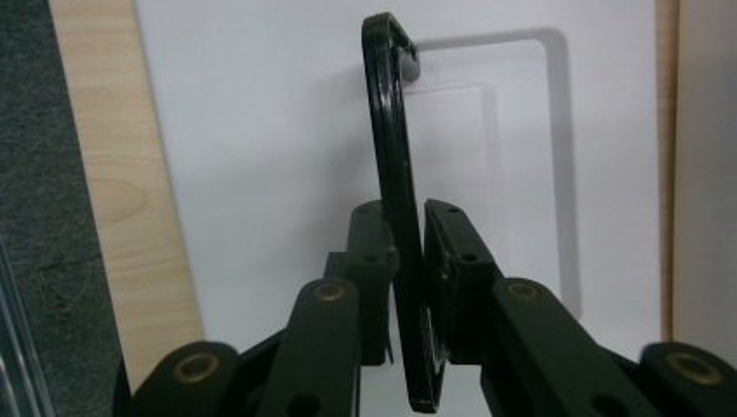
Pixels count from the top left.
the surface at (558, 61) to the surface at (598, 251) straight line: 84 millimetres.
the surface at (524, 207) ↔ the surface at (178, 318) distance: 155 millimetres.
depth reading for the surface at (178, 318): 160 millimetres.
